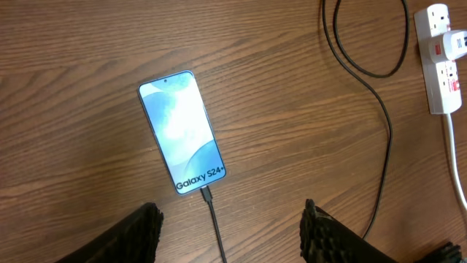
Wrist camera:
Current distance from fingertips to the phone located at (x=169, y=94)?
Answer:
24.8 cm
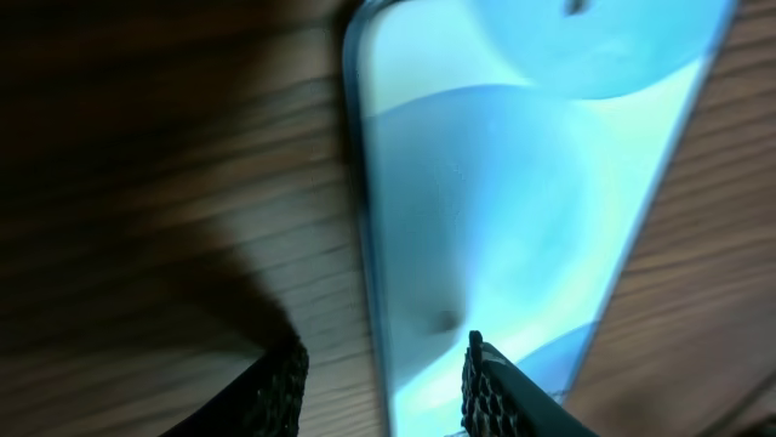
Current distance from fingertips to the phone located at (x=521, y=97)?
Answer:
6.6 cm
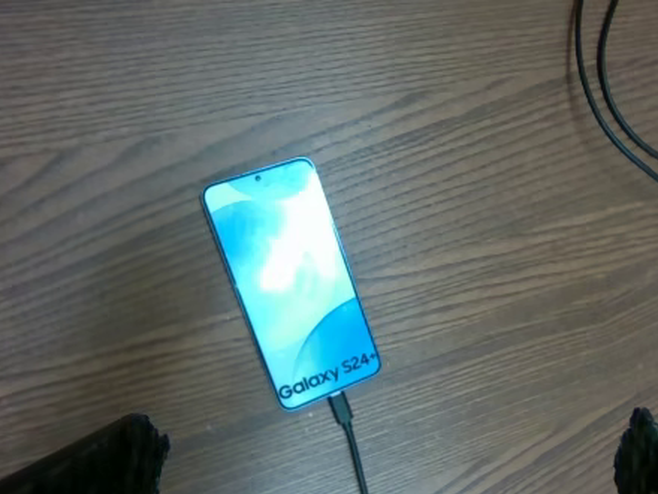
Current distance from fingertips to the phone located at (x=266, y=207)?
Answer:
24.7 cm
